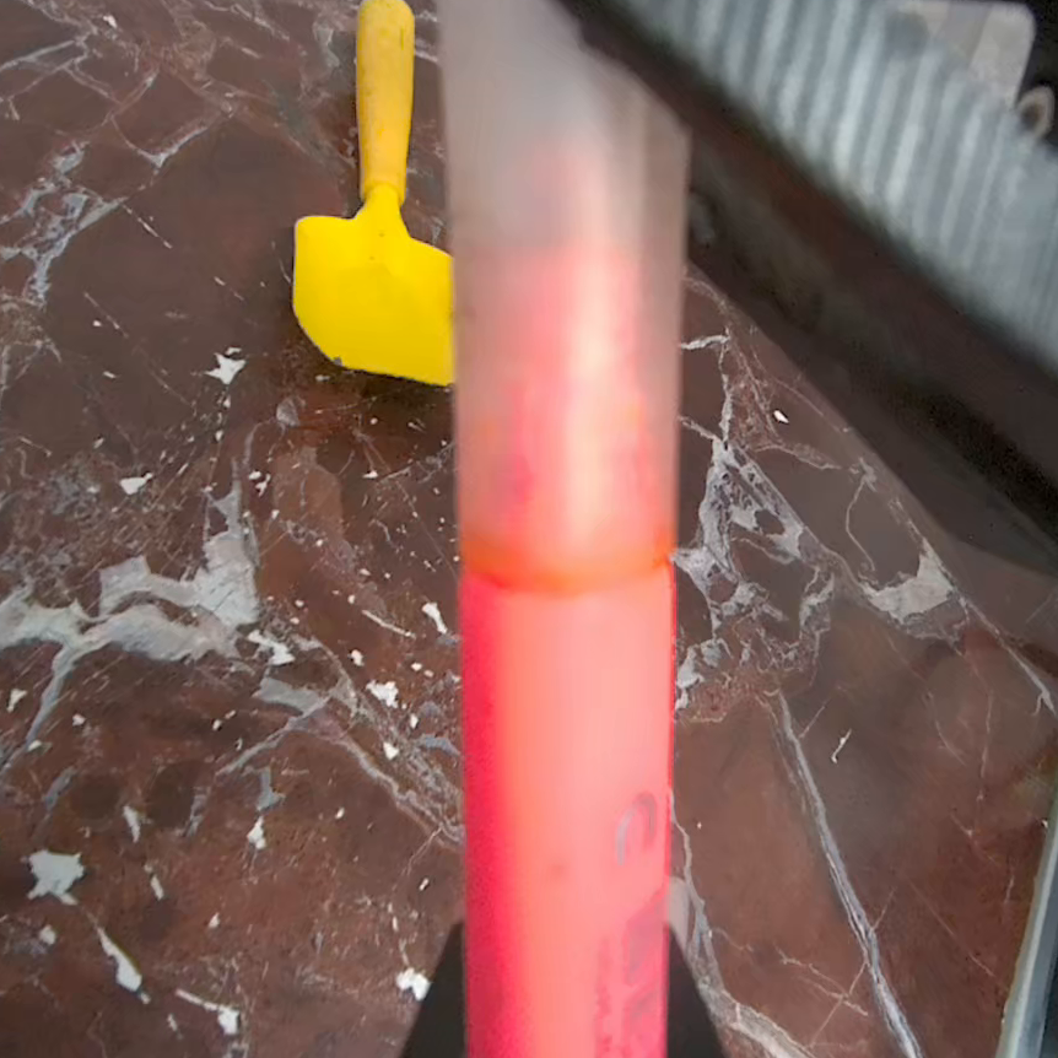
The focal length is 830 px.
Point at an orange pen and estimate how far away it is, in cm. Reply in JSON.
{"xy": [568, 151], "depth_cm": 4.5}
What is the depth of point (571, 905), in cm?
5.3
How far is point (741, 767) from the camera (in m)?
0.269
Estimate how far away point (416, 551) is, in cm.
25.7
